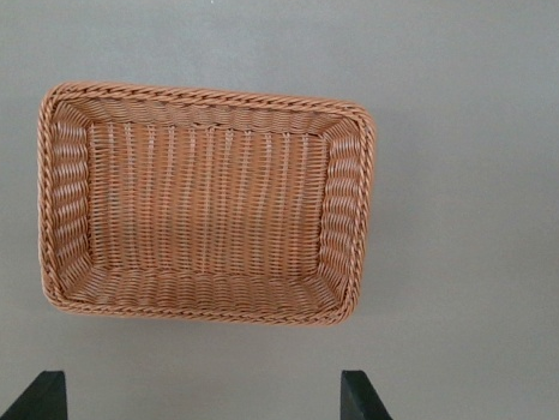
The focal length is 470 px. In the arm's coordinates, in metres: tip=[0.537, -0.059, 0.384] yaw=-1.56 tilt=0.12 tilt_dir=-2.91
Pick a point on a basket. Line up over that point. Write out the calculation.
Basket: pixel (208, 205)
Going straight down, the gripper lands at: (216, 192)
Gap right in the image ≈ -0.010 m
Gap up in the image ≈ -0.015 m
Image right, in the arm's axes = (cos(yaw), sin(yaw)) = (cos(-1.56), sin(-1.56)) = (0.011, -1.000)
Image up, in the arm's axes = (-sin(yaw), cos(yaw)) = (1.000, 0.011)
Move = gap right × image right + gap up × image up = -0.010 × (0.011, -1.000) + (-0.015) × (1.000, 0.011) = (-0.015, 0.010) m
New position = tip + move = (0.537, -0.059) + (-0.015, 0.010) = (0.522, -0.049) m
Length of the move = √((-0.015)² + 0.010²) = 0.018 m
Lined up before the move (within 0.02 m)? 0.018 < 0.02, so yes
